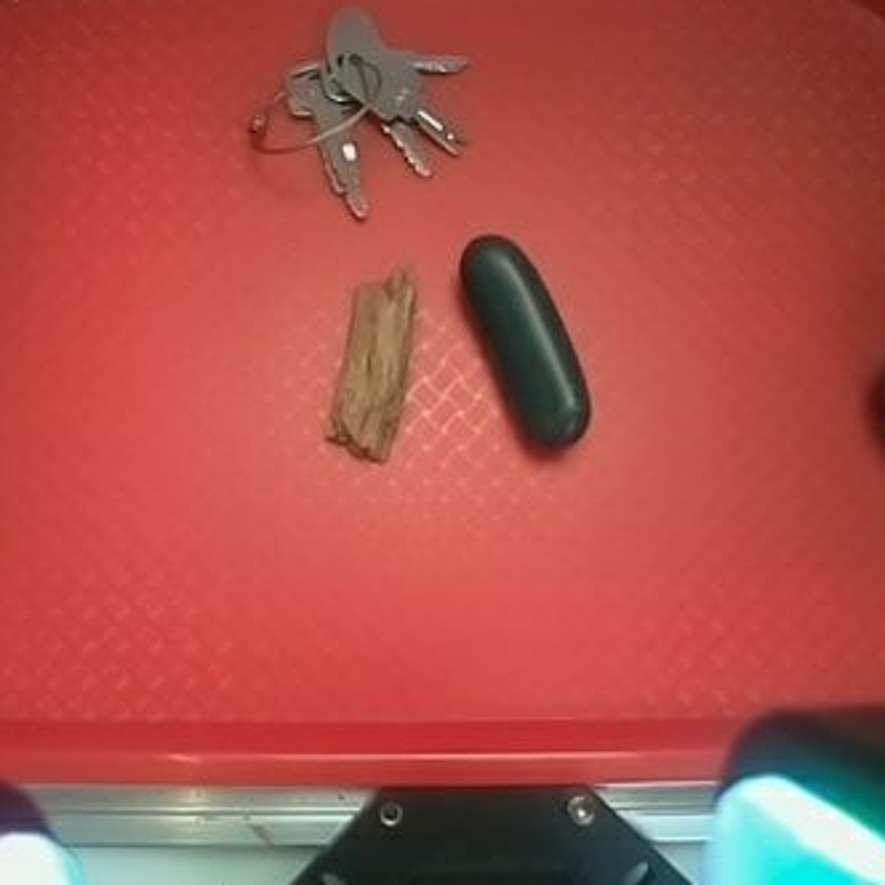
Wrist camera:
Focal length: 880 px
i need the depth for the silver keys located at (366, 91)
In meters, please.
0.30 meters

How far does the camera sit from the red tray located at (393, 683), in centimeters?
28 centimeters

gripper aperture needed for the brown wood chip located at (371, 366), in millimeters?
21 millimeters

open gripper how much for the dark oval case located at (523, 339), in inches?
1 inch

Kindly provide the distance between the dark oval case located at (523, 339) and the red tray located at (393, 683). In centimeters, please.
12 centimeters

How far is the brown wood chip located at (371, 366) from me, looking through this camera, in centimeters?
28 centimeters

